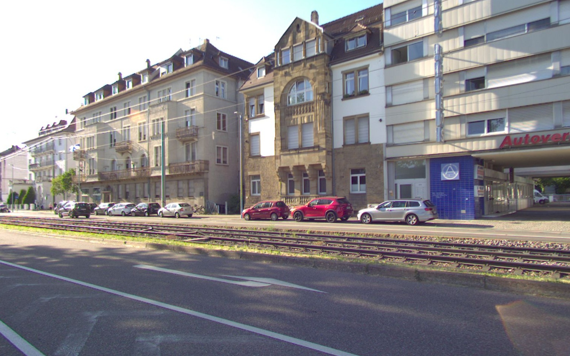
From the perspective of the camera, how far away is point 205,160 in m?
39.8

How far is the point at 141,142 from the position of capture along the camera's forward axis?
47.1 m

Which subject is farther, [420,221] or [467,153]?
[467,153]

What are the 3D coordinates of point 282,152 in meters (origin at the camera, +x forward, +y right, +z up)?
(31.67, -0.28, 2.06)

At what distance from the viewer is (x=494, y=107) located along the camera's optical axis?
75.4 ft

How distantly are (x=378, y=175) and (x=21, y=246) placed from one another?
21.9 meters

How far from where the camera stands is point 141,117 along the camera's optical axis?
4724cm

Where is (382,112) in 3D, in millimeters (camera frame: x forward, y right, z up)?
(27410, 7059, 4575)

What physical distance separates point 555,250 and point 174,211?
100 ft

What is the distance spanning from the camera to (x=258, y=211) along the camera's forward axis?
28546 millimetres

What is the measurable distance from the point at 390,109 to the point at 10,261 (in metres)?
23.8

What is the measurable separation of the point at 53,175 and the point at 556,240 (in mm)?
79453

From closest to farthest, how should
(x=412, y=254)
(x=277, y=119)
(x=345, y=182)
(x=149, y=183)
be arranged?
1. (x=412, y=254)
2. (x=345, y=182)
3. (x=277, y=119)
4. (x=149, y=183)

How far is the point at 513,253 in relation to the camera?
33.3 ft

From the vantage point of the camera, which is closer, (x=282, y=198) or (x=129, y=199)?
(x=282, y=198)

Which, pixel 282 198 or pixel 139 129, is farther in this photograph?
pixel 139 129

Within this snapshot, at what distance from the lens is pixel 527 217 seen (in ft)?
81.4

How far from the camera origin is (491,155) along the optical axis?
2309 centimetres

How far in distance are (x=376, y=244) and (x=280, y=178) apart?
20153 mm

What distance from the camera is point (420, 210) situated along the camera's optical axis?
2113 centimetres

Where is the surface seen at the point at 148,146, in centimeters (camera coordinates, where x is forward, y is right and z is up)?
(4602, -1699, 377)

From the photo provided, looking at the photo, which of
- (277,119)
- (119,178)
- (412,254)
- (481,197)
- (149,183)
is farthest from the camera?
(119,178)

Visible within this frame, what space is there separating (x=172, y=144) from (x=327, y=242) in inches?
1291
